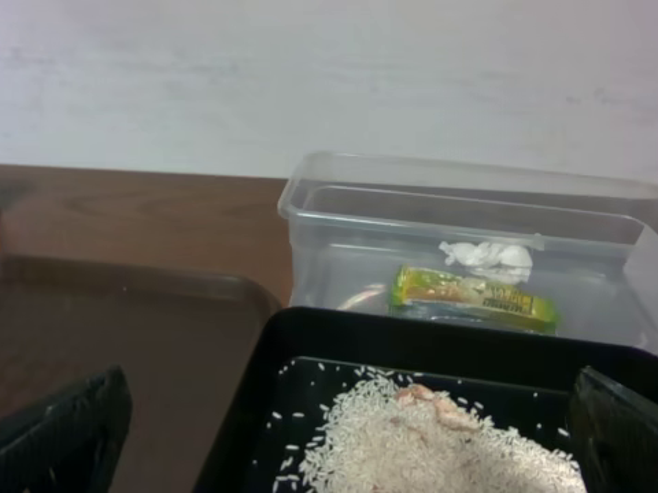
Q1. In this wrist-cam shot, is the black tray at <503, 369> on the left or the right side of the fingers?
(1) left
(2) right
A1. 2

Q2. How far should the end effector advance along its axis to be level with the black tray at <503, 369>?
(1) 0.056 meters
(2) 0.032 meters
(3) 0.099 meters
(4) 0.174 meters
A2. 4

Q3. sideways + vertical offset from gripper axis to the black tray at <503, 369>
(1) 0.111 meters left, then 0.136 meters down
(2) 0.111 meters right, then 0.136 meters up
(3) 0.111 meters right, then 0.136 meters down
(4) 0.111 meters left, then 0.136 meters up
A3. 3

